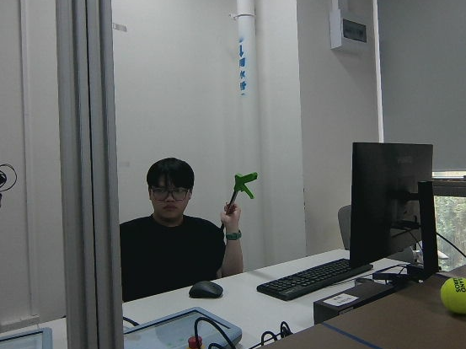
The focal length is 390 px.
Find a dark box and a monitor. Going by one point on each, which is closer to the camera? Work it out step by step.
Dark box: at (369, 291), depth ≈ 100.8 cm
Monitor: at (392, 212), depth ≈ 113.0 cm
Comparison: 100.8 < 113.0
Closer: dark box
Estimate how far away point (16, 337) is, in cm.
90.2
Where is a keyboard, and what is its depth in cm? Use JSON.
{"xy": [295, 285], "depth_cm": 123.6}
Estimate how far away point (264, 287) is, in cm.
123.9
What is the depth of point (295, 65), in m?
2.508
